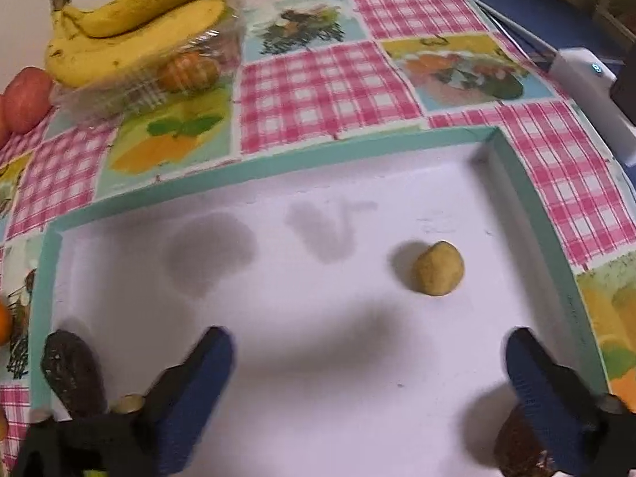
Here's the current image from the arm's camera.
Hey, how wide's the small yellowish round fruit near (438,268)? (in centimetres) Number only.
2.7
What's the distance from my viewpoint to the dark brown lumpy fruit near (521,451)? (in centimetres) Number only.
11.5
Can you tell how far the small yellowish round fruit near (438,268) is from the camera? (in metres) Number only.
0.157
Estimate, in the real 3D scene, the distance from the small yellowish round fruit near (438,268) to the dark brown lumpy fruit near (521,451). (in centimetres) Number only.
9.0
